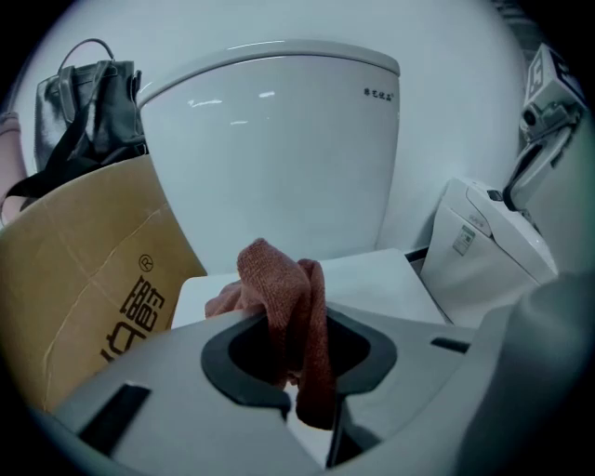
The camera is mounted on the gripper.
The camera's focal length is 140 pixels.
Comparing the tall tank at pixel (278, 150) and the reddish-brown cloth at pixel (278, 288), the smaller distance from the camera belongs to the reddish-brown cloth.
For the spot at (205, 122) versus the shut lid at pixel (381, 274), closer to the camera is the spot at (205, 122).
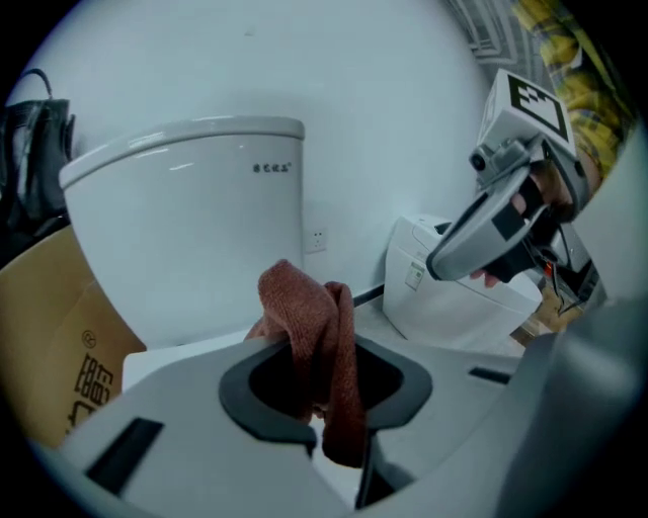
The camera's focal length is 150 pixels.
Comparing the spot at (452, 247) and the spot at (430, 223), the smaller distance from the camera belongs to the spot at (452, 247).
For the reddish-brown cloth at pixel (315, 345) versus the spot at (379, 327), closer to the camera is the reddish-brown cloth at pixel (315, 345).
